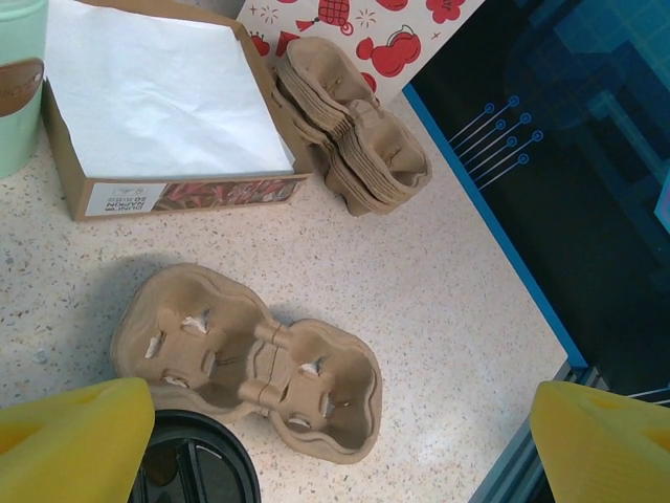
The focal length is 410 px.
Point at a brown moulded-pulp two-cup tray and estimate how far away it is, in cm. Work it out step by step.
Position in the image: (196, 334)
Edge pixels: (125, 312), (378, 428)
Span in pixels = sqrt((378 - 125)**2 + (428 - 312)**2) = 278 px
Real span ~ 21.1 cm
Distance = focal length * real span / span in pixels = 410 * 21.1 / 278 = 31.1 cm
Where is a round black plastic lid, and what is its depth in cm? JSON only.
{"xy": [194, 461], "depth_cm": 17.4}
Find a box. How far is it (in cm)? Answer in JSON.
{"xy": [94, 198], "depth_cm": 29.5}
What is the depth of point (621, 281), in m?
0.642
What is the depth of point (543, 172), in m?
0.687
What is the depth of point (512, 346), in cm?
57.7
